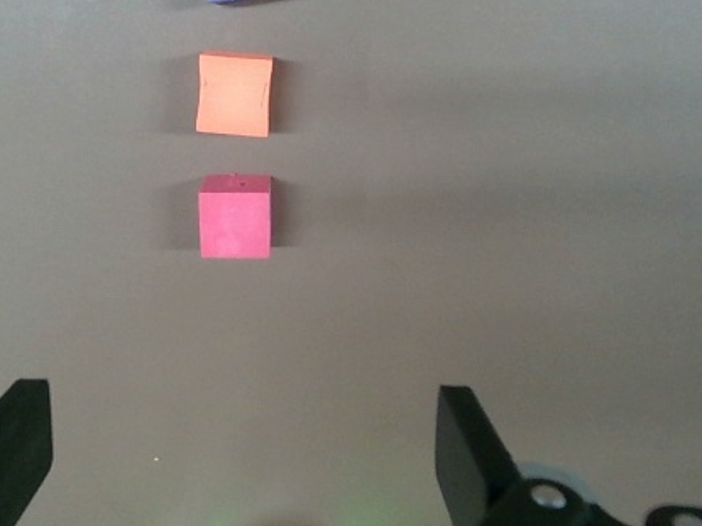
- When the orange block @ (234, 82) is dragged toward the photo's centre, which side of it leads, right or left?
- Right
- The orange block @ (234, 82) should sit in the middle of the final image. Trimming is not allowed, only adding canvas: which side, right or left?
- Left
